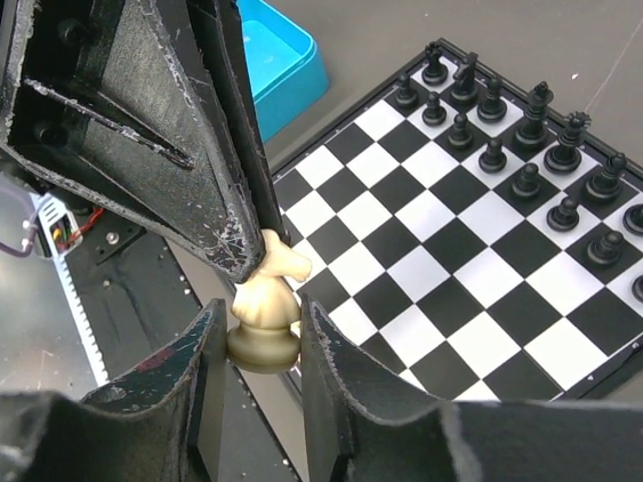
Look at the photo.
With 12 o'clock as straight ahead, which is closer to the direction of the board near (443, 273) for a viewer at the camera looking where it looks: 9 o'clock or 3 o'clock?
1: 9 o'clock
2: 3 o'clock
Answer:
2
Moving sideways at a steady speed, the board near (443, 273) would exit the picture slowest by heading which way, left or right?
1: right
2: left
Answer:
2
